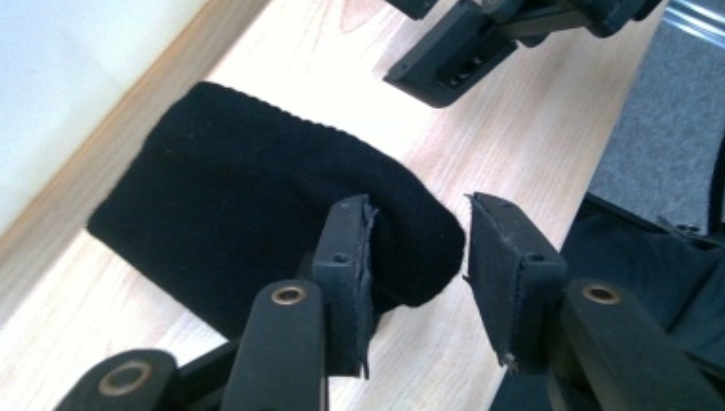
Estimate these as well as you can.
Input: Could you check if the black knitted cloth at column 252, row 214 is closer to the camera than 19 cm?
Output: yes
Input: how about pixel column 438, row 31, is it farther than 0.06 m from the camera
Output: yes
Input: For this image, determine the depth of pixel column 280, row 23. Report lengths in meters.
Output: The camera is 0.203 m from pixel column 280, row 23.
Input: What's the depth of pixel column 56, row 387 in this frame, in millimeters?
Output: 156 mm or so.
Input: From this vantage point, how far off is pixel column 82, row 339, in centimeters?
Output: I'd estimate 16.1 cm.
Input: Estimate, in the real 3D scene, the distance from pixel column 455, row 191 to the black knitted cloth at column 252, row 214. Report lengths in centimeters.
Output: About 8.7 cm apart.
